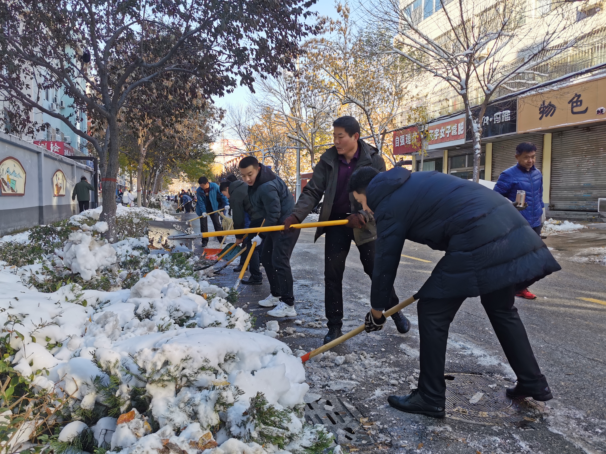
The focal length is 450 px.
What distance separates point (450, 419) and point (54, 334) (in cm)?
225

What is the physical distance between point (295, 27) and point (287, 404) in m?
6.67

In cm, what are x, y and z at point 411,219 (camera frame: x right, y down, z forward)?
(60, -4, 251)

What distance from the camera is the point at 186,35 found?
764 centimetres

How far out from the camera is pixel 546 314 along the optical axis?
4.60 meters

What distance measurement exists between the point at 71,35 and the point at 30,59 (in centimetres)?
112

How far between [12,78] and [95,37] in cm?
215

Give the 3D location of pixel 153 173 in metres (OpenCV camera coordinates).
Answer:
(-11.16, -4.03, 33.56)

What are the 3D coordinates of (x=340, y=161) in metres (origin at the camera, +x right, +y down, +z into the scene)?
(0.33, -0.57, 3.93)

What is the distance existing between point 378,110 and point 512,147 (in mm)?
7761

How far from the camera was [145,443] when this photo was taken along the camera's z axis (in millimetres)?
1742

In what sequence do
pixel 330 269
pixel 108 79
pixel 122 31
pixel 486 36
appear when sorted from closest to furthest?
pixel 330 269 < pixel 122 31 < pixel 108 79 < pixel 486 36

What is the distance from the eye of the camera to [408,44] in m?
16.1

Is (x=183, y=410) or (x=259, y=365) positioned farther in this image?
(x=259, y=365)

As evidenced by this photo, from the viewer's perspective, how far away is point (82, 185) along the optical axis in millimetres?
17812

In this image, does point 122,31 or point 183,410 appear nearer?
point 183,410

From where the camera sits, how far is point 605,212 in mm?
14141

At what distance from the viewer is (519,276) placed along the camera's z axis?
7.70 ft

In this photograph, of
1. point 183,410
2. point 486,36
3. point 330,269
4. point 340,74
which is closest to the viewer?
point 183,410

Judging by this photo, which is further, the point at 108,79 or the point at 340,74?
the point at 340,74

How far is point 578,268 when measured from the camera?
7605 millimetres

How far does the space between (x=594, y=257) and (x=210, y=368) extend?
901cm

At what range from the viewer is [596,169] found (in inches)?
625
